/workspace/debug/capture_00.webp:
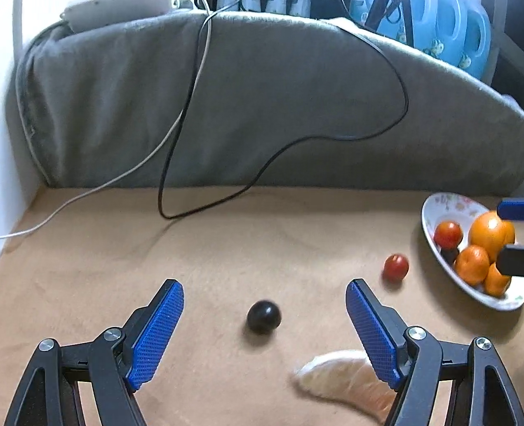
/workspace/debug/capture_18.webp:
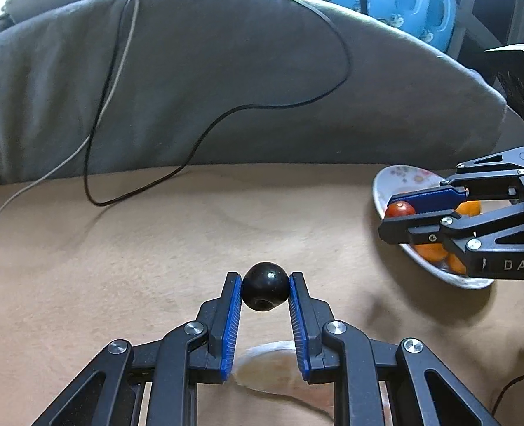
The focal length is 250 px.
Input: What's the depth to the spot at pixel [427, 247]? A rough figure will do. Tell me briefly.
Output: The camera is 19 centimetres from the spot at pixel [427, 247].
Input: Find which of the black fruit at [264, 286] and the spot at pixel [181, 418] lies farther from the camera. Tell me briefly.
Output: The black fruit at [264, 286] is the more distant one.
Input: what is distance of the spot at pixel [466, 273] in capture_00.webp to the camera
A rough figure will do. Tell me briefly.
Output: Maybe 18 centimetres.
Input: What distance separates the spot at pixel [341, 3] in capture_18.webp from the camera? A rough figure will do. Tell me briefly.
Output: Estimated at 30 centimetres.
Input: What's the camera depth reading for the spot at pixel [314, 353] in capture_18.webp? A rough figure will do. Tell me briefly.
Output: Its depth is about 7 centimetres.
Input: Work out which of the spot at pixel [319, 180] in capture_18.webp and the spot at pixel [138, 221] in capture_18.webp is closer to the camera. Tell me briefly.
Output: Looks like the spot at pixel [138, 221] in capture_18.webp.
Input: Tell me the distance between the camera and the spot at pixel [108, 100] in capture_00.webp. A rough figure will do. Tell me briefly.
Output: The depth is 20 centimetres.
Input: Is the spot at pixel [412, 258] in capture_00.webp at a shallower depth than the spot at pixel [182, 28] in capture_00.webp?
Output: no
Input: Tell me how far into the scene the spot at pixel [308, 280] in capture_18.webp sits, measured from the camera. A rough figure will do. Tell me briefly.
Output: I'd estimate 19 centimetres.
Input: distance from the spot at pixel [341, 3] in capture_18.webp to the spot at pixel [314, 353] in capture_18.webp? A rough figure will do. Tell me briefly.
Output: Around 48 centimetres.
